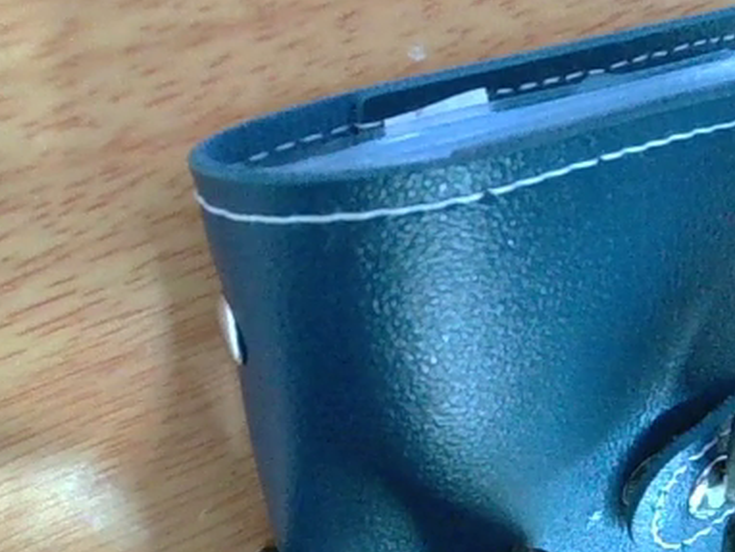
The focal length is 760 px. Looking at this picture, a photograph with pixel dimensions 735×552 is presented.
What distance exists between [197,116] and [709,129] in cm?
4.7

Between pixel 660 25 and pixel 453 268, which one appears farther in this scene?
pixel 660 25

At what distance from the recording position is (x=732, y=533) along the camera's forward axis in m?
0.074

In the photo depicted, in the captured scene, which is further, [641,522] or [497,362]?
[641,522]

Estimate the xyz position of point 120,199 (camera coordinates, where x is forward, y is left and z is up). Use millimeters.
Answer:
(68, 22, 7)

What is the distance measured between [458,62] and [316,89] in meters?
0.016

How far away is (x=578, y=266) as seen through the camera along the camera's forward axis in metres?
0.069

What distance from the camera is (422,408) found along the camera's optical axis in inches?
2.66

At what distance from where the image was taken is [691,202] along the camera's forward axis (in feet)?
0.240

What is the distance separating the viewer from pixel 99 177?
6.6cm

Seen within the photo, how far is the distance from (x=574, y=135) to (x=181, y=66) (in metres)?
0.034

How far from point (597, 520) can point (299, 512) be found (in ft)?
0.131

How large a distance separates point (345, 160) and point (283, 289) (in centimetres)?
1.2

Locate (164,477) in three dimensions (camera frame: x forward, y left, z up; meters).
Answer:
(0.081, 0.022, -0.022)

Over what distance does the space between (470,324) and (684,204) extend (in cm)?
2.6

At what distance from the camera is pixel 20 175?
0.063 metres

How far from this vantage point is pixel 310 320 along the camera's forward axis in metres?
0.062

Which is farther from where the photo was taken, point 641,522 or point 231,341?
point 641,522

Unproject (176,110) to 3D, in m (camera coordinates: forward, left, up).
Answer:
(0.067, 0.017, 0.014)

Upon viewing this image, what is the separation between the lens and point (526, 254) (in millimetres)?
65

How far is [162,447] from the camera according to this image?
80 millimetres
